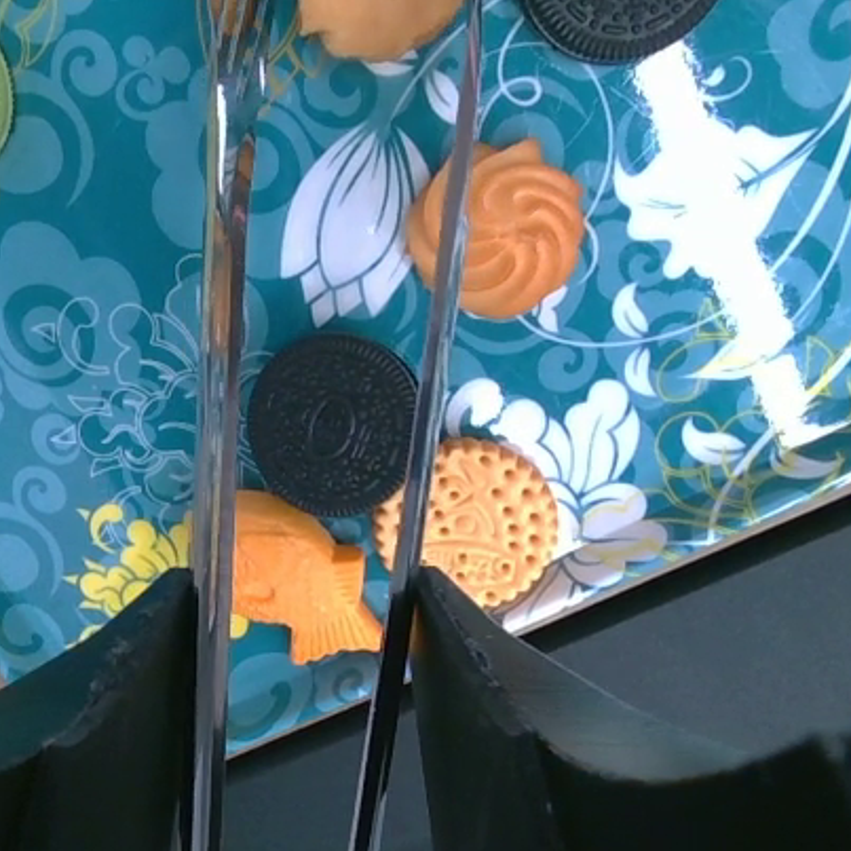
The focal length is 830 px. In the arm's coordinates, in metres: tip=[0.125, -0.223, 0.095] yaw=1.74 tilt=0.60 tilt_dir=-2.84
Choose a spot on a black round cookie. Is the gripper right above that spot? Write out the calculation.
Black round cookie: at (334, 398)
Spot straight below the gripper: (326, 491)
Error right in the picture ≈ 0.002 m
Error up in the picture ≈ 0.023 m
Picture right, in the arm's axes = (cos(yaw), sin(yaw)) = (cos(1.74), sin(1.74)) = (-0.168, 0.986)
Picture up, in the arm's axes = (-sin(yaw), cos(yaw)) = (-0.986, -0.168)
Move = error right × picture right + error up × picture up = 0.002 × (-0.168, 0.986) + 0.023 × (-0.986, -0.168) = (-0.023, -0.002) m
New position = tip + move = (0.125, -0.223) + (-0.023, -0.002) = (0.102, -0.225) m
Distance to move = √((-0.023)² + (-0.002)²) = 0.023 m
Lined up (within 0.02 m)? 0.023 ≥ 0.02, so no
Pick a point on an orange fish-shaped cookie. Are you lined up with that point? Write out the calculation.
Orange fish-shaped cookie: at (296, 579)
Spot straight below the gripper: (326, 491)
Error right in the picture ≈ -0.009 m
Error up in the picture ≈ -0.027 m
Picture right, in the arm's axes = (cos(yaw), sin(yaw)) = (cos(1.74), sin(1.74)) = (-0.168, 0.986)
Picture up, in the arm's axes = (-sin(yaw), cos(yaw)) = (-0.986, -0.168)
Move = error right × picture right + error up × picture up = -0.009 × (-0.168, 0.986) + (-0.027) × (-0.986, -0.168) = (0.028, -0.004) m
New position = tip + move = (0.125, -0.223) + (0.028, -0.004) = (0.153, -0.227) m
Distance to move = √(0.028² + (-0.004)²) = 0.028 m
Lined up (within 0.02 m)? 0.028 ≥ 0.02, so no
